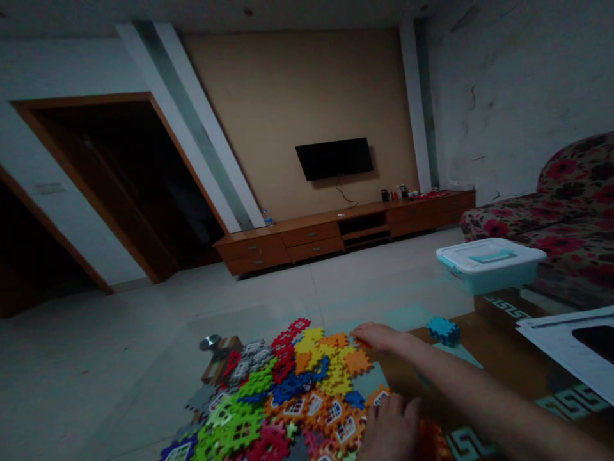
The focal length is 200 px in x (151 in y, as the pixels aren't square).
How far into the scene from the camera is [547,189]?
1.03m

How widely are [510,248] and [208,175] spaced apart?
2.20m

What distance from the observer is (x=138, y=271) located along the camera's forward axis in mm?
3051

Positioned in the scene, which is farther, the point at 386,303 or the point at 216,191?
the point at 216,191

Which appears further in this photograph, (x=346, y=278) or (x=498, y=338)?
(x=346, y=278)

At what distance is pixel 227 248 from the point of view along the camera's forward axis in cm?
186.3

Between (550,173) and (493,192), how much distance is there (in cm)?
77.6

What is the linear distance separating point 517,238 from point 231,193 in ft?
7.18

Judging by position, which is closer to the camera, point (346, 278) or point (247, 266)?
point (346, 278)

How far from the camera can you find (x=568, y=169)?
89.6 cm

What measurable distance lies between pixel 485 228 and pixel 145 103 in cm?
363.5

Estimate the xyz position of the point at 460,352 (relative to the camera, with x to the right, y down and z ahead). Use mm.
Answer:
(324, 344, 381)

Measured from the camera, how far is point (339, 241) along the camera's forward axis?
1.93 meters

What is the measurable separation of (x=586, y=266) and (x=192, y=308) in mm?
2410

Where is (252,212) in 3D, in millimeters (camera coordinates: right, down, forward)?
(-518, -249, 2192)

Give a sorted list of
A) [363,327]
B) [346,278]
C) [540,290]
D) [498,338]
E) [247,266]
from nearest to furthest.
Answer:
[363,327], [498,338], [540,290], [346,278], [247,266]

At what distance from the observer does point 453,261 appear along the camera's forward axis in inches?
20.56

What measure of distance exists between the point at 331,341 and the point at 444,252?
18.69 inches

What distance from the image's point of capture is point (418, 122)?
1.89 m

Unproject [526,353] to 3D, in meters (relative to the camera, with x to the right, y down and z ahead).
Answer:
(0.753, 0.566, 0.573)

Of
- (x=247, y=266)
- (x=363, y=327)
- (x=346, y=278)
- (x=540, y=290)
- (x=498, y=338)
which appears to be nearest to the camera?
(x=363, y=327)

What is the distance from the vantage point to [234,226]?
2323mm

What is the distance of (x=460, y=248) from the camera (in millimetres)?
585
